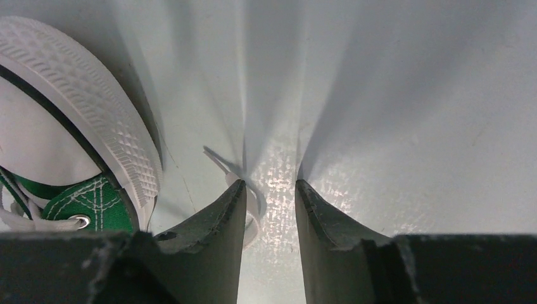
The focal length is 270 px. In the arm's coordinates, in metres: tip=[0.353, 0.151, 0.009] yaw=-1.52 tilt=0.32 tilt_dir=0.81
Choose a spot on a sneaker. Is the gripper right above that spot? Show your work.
Sneaker: at (81, 167)
Where the gripper would land: (271, 179)
Offset right in the image ≈ -0.073 m
Offset up in the image ≈ 0.031 m
Image right, in the arm's axes = (cos(yaw), sin(yaw)) = (cos(-1.52), sin(-1.52)) = (0.051, -0.999)
Image up, in the arm's axes = (-sin(yaw), cos(yaw)) = (0.999, 0.051)
Move = offset right * image right + offset up * image up = -0.073 * (0.051, -0.999) + 0.031 * (0.999, 0.051) = (0.027, 0.075) m
Goal = tip + move = (0.353, 0.151) + (0.027, 0.075) = (0.380, 0.226) m
Distance to move = sqrt(0.027^2 + 0.075^2) = 0.080 m
Lined up (within 0.02 m)? 0.080 >= 0.02, so no
